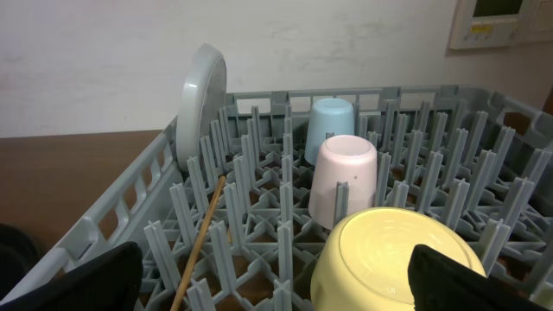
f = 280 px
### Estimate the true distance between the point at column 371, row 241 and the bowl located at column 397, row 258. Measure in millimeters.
around 20 millimeters

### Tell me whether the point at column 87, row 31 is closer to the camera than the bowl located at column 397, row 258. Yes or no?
no

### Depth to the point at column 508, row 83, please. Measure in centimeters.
around 58.9 centimeters

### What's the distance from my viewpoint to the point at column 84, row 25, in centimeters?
around 53.8 centimeters

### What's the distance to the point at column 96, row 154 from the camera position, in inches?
around 21.7 inches

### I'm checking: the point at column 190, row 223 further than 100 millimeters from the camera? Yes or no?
yes

